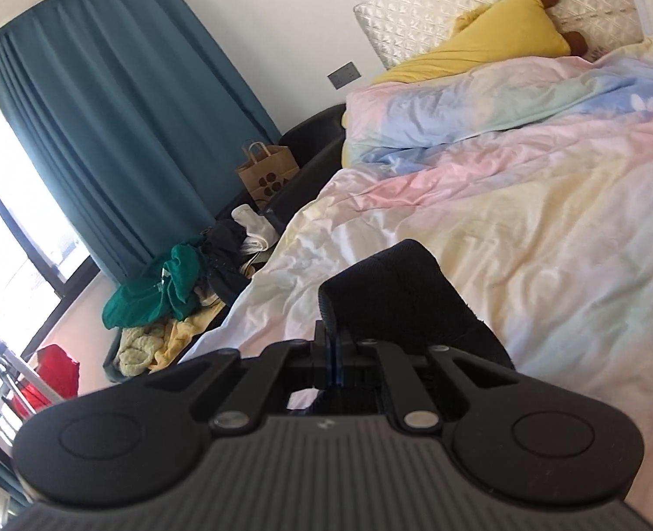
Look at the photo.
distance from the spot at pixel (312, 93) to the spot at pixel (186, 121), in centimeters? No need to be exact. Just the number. 73
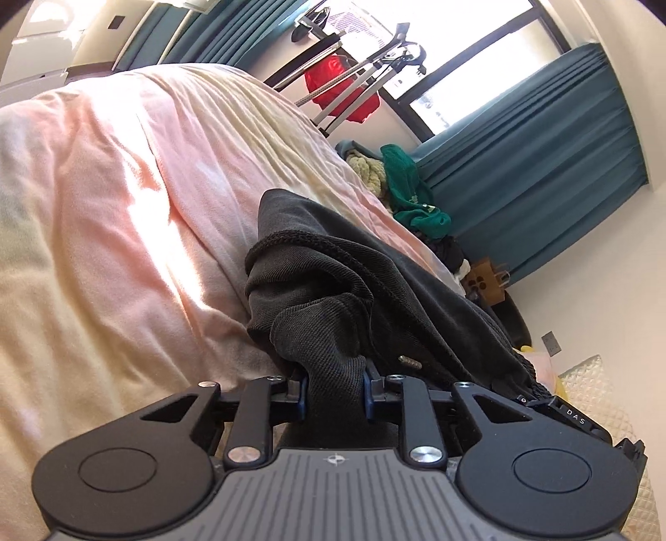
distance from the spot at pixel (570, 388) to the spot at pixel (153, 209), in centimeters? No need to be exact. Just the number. 191
